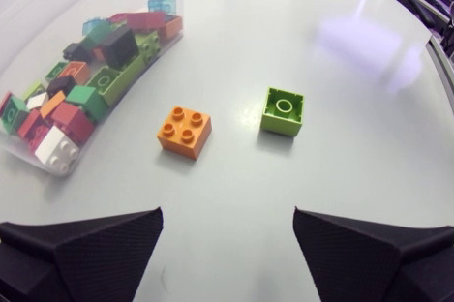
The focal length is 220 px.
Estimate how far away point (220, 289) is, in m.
0.129
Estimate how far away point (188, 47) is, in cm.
23.7
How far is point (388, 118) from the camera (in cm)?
19.2
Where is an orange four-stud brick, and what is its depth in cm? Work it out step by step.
Position in the image: (184, 130)
Edges: (176, 153), (192, 110)
Apparent size = √((192 − 176)² + (153 − 110)²) = 46 px
Real size ≈ 3.5 cm
Depth = focal length × real size ÷ apparent size = 220 × 3.5 ÷ 46 = 16.7 cm
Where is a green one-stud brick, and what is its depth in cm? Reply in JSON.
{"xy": [283, 110], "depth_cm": 18.0}
